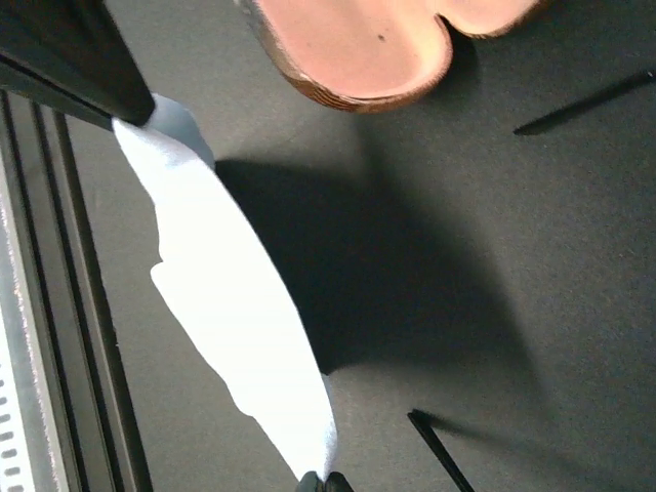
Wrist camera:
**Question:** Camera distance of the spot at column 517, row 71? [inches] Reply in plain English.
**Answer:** In camera coordinates, the spot at column 517, row 71 has a depth of 5.7 in.

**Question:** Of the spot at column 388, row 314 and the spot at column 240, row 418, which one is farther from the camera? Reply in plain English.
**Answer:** Of the spot at column 240, row 418 and the spot at column 388, row 314, the one sitting further away is the spot at column 240, row 418.

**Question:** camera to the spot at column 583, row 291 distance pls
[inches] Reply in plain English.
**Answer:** The estimated depth of the spot at column 583, row 291 from the camera is 5.4 in.

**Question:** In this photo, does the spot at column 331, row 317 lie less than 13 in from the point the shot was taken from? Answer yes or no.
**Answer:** Yes

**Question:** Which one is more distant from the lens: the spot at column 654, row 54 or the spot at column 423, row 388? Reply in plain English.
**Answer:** In terms of distance to the camera, between the spot at column 654, row 54 and the spot at column 423, row 388 the larger belongs to the spot at column 423, row 388.

